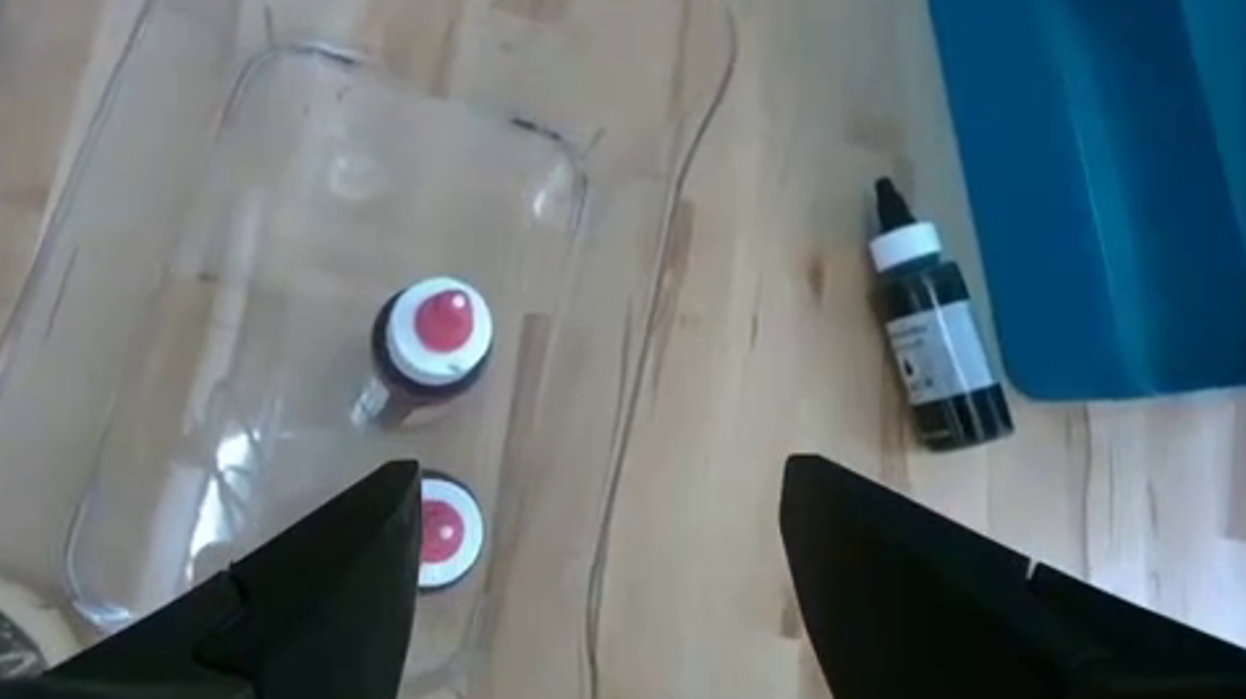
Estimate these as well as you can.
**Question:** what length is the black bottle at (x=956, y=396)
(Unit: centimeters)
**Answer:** 11.8 cm

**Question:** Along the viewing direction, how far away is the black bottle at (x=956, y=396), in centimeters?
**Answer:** 34.5 cm

